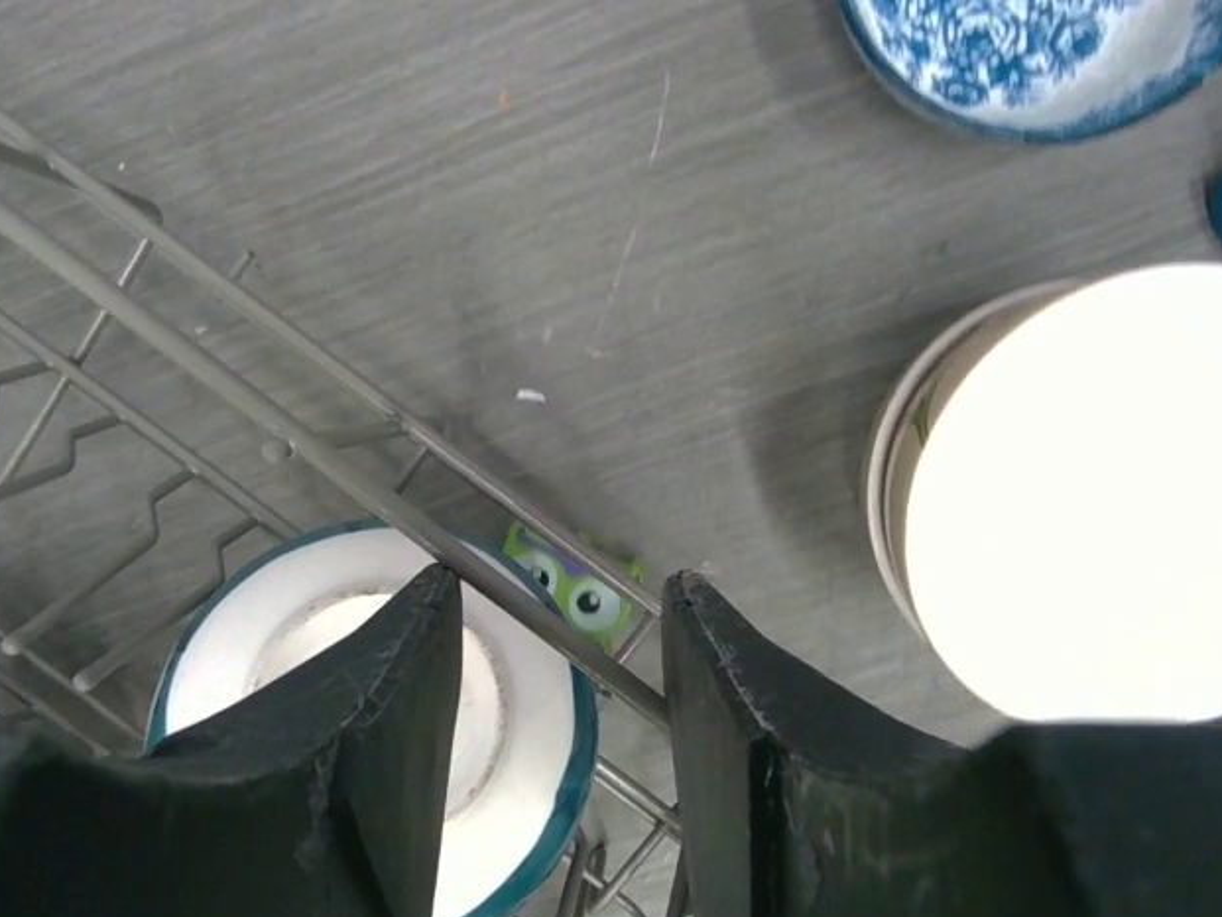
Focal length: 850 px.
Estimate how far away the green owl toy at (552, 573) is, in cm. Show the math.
True size ~ 5.1 cm
Edges: (506, 535), (623, 632)
Size in the image = sqrt((623 - 506)**2 + (632 - 535)**2) = 152 px
Distance from the camera = focal length * true size / size in the image = 850 * 5.1 / 152 = 28.5 cm
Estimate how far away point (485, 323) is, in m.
0.30
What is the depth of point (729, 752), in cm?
7.9
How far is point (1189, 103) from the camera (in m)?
0.27
